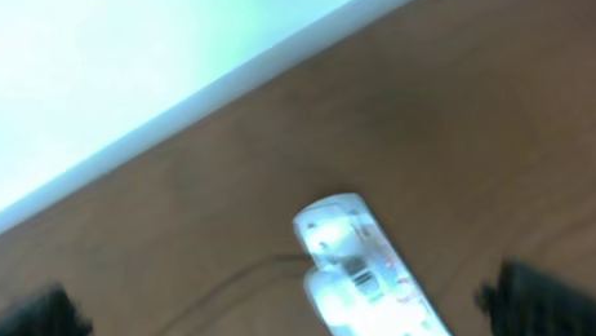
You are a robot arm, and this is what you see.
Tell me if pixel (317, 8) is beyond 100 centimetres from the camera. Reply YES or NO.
NO
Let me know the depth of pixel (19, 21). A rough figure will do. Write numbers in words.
thirty-three centimetres
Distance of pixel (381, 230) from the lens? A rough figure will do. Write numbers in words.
thirty-nine centimetres
